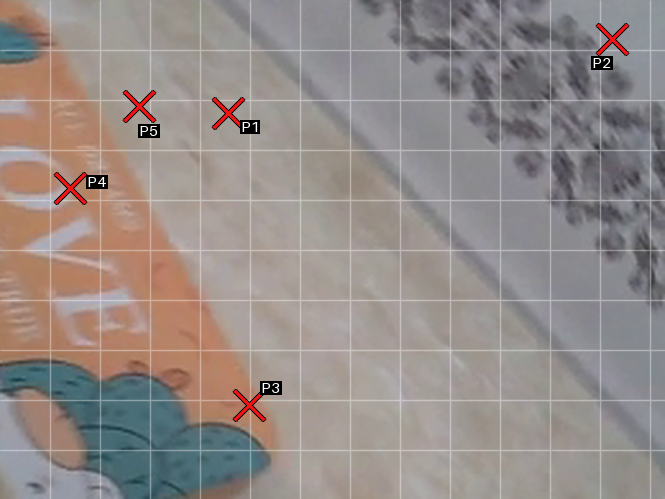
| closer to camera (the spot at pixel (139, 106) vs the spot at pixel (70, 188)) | the spot at pixel (70, 188) |
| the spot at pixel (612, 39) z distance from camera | 52.6cm |
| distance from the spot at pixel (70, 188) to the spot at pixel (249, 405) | 7.8cm |
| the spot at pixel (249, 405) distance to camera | 26.6cm |
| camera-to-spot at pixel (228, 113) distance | 49.0cm |
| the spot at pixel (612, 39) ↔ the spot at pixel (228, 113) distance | 18.9cm |
